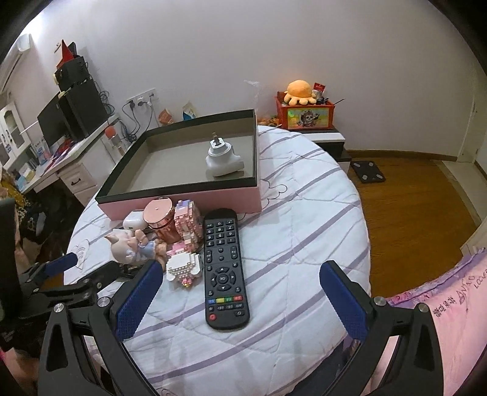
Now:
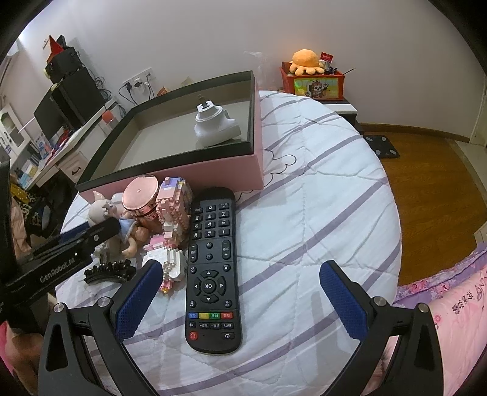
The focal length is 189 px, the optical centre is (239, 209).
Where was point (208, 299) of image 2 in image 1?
[222, 288]
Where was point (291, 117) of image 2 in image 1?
[284, 153]
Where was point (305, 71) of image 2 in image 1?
[298, 101]
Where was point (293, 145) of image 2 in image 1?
[285, 177]
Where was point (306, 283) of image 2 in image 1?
[295, 276]
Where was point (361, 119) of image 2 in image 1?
[348, 147]
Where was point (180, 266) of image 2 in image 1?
[199, 265]
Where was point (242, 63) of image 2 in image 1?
[238, 91]
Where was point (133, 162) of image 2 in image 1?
[148, 184]
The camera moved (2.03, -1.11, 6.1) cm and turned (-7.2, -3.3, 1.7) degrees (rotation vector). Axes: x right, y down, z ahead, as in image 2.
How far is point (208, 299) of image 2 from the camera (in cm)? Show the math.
In image 1: (222, 288)
Lens distortion: too large to triangulate
Depth by eye: about 13.2 cm
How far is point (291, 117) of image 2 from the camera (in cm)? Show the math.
In image 1: (284, 153)
Lens distortion: too large to triangulate
Depth by eye: about 25.2 cm
